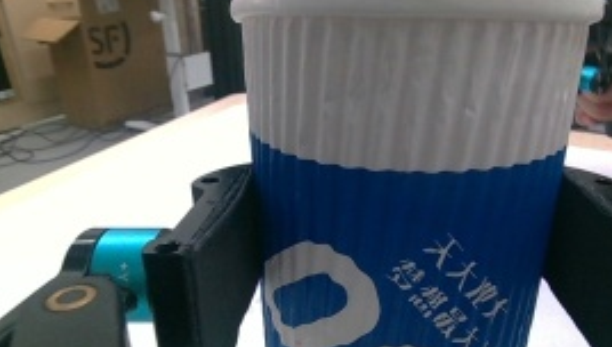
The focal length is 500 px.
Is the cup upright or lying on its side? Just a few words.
Standing upright.

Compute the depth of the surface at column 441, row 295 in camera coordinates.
The depth is 7.8 cm.

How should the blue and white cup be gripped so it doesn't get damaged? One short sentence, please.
Hold it gently around the sides, because squeezing too hard could crush it.

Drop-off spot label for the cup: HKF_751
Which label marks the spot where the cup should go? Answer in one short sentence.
The cup should go to the spot labelled HKF_751.

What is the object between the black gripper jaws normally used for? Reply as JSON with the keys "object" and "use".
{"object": "cup", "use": "holding drinks"}

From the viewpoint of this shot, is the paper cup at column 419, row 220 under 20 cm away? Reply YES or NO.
YES.

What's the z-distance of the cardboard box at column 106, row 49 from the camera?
Maybe 244.9 cm.

